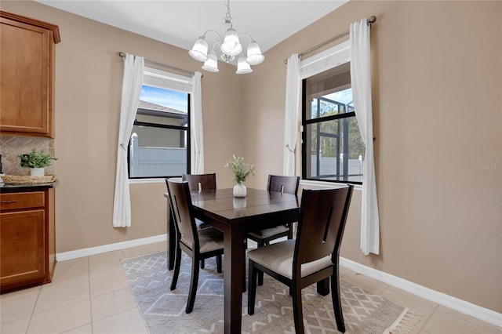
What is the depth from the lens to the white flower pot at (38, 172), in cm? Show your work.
Edges: (30, 172), (44, 172)
Real size across the line of sight: about 13.9 cm
Size in pixels = 44 - 30 = 14 px
Focal length: about 230 px
Depth = focal length * real size / size in pixels = 230 * 13.9 / 14 = 228.4 cm
